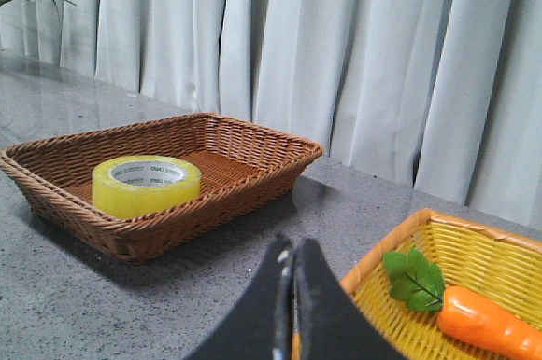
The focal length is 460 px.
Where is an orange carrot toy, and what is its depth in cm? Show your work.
Position in the image: (471, 319)
Opposite edges: (470, 344), (495, 303)
Span in the image = sqrt((495 - 470)^2 + (344 - 303)^2) = 48 px
Actual span ≈ 3.8 cm
Depth = focal length * actual span / span in the image = 460 * 3.8 / 48 = 36.4 cm
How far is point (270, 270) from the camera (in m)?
0.10
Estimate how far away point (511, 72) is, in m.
0.61
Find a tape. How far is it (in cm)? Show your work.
Position in the image: (122, 185)
Opposite edges: (92, 186), (199, 186)
Span in the image = 199 - 92 = 107 px
Actual span ≈ 10.5 cm
Depth = focal length * actual span / span in the image = 460 * 10.5 / 107 = 45.1 cm
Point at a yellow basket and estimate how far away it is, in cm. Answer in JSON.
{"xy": [535, 278], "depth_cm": 41.5}
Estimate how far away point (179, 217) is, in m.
0.41
